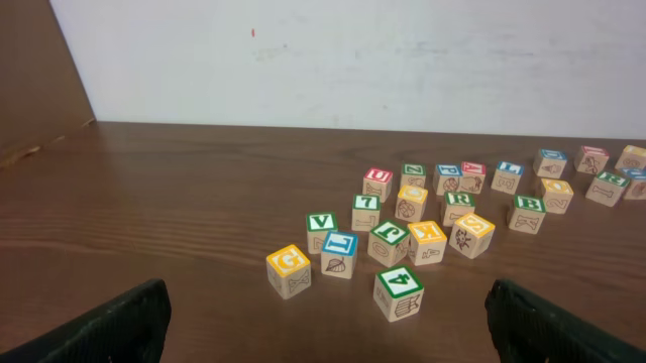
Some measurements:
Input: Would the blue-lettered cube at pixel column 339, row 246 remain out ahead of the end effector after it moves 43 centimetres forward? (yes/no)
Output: No.
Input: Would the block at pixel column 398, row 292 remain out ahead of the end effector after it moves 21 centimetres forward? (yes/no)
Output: No.
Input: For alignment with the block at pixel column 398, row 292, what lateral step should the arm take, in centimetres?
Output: 5.9 right
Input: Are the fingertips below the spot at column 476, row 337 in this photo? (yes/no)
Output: No.
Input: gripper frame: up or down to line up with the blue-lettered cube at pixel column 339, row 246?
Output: down
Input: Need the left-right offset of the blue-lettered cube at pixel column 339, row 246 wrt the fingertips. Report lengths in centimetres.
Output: 1.4 right
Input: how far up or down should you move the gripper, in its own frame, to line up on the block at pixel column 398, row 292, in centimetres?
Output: 12.2 down
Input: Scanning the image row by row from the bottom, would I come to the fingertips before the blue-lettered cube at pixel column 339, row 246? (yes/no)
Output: Yes.
